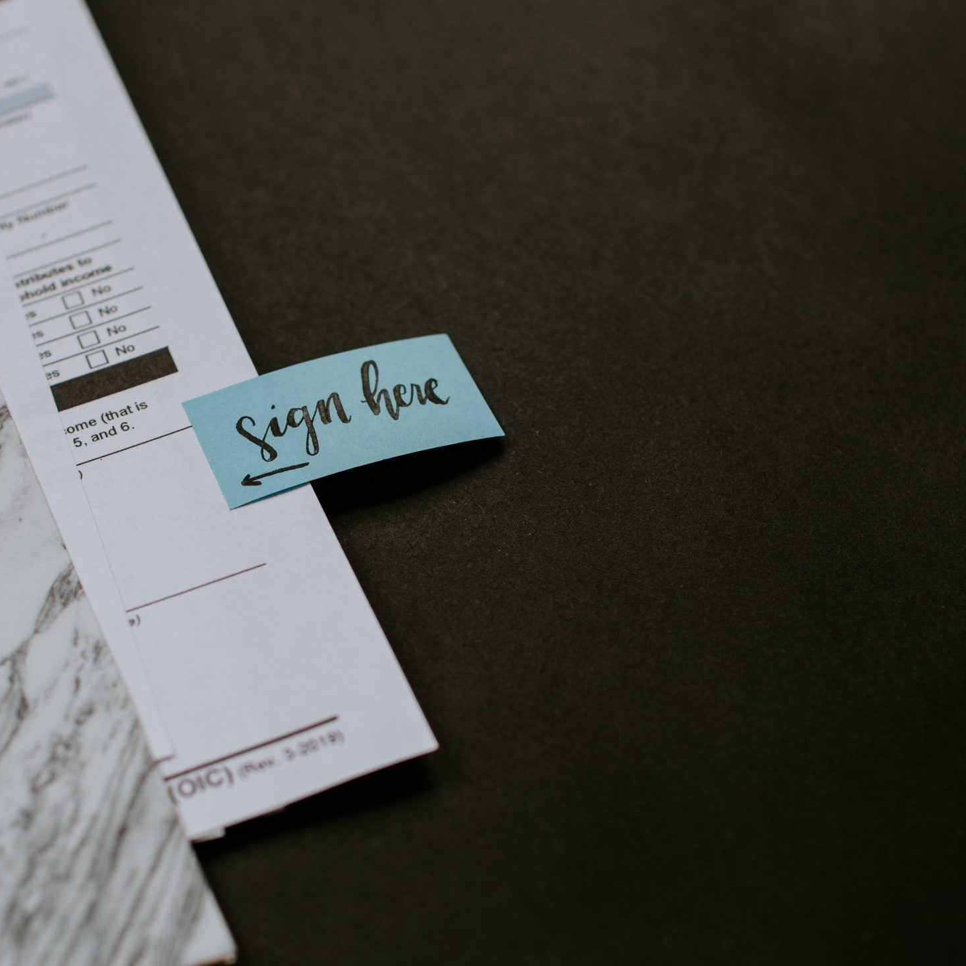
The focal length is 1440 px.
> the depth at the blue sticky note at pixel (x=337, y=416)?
approx. 21.9 cm
